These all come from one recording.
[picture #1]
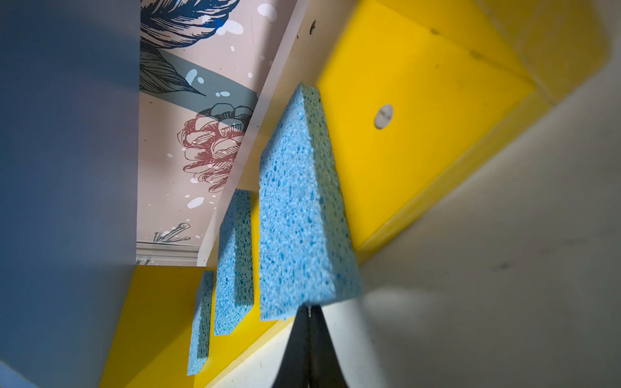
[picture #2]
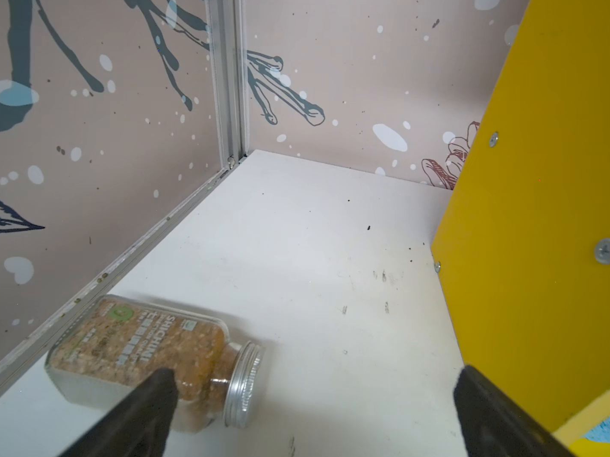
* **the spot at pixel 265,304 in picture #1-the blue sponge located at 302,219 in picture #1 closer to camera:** The blue sponge located at 302,219 in picture #1
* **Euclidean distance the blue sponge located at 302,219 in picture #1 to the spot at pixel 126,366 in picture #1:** 41.3 centimetres
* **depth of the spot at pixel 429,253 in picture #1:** 7.7 centimetres
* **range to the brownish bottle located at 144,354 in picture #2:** 16.7 centimetres
